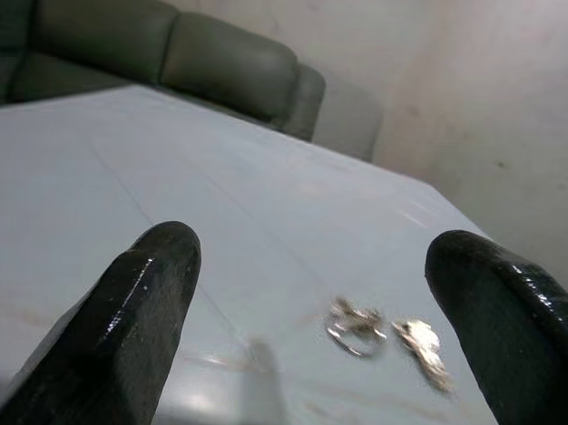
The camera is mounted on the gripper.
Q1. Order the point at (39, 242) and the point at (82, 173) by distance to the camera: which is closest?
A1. point at (39, 242)

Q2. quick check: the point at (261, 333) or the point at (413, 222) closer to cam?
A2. point at (261, 333)

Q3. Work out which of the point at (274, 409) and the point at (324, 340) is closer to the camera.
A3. point at (274, 409)

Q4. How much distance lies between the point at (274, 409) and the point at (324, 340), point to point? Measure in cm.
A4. 7.1

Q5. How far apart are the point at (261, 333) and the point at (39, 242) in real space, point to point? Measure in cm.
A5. 15.5

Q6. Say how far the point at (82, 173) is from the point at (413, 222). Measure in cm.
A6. 47.0

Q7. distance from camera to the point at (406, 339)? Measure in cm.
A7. 27.4

